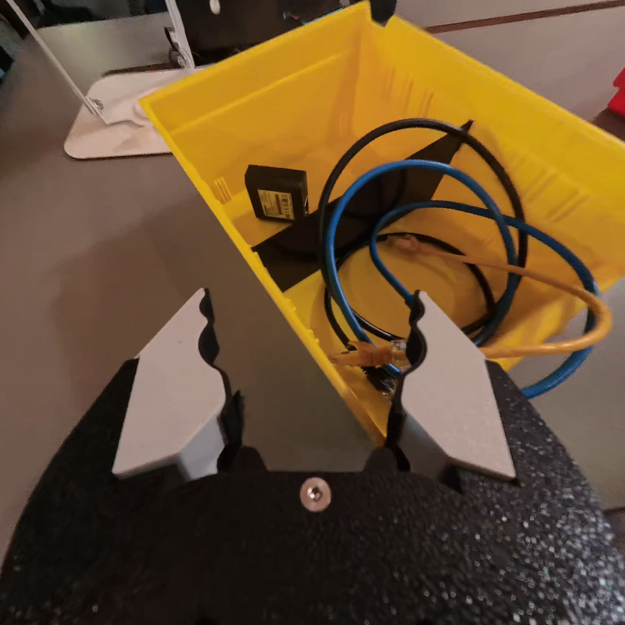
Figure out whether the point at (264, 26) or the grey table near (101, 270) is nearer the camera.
grey table near (101, 270)
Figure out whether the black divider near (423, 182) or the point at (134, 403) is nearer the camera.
point at (134, 403)
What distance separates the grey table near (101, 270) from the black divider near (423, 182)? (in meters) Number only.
0.316
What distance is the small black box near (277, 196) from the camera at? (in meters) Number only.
0.235
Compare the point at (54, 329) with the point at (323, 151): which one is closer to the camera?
point at (54, 329)
